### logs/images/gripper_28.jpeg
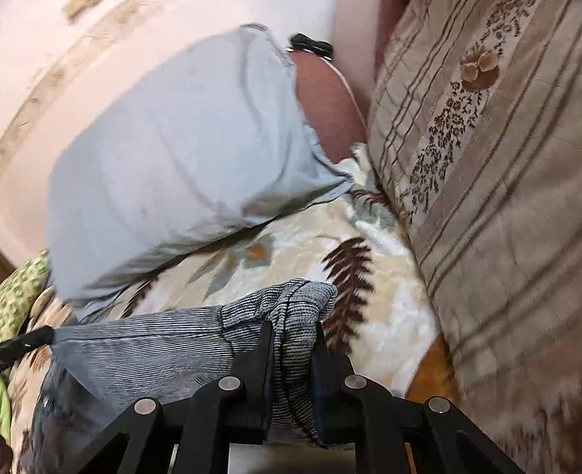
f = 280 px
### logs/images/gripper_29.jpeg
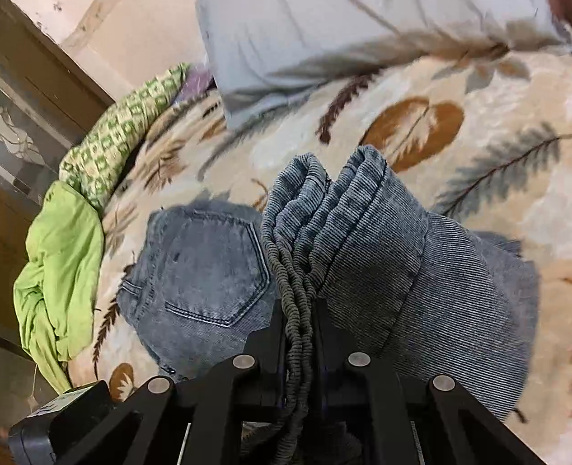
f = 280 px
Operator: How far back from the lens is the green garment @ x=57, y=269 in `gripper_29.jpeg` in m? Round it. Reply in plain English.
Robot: Close to 0.45 metres.
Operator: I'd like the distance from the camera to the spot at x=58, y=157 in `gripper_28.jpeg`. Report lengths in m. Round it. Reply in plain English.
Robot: That's 0.49 metres.
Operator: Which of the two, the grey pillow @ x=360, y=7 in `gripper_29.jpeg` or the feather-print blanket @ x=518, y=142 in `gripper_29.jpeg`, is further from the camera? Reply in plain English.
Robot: The grey pillow.
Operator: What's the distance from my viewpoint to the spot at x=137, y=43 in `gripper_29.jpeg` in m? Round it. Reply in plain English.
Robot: The depth is 0.79 metres.
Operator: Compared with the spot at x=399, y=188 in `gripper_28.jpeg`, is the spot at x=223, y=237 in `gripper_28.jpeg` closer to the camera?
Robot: no
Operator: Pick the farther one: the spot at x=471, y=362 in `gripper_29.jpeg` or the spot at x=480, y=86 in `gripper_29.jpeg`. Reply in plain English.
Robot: The spot at x=480, y=86 in `gripper_29.jpeg` is deeper.
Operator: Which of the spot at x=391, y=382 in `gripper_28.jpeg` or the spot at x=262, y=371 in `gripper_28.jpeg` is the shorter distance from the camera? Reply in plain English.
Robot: The nearer one is the spot at x=262, y=371 in `gripper_28.jpeg`.
